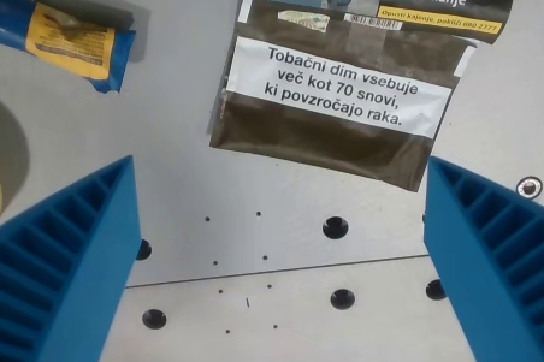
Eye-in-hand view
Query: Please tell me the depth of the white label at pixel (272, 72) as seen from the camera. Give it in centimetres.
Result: 45.6cm
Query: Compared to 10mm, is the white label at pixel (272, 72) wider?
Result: yes
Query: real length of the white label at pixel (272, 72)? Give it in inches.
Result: 5.4in
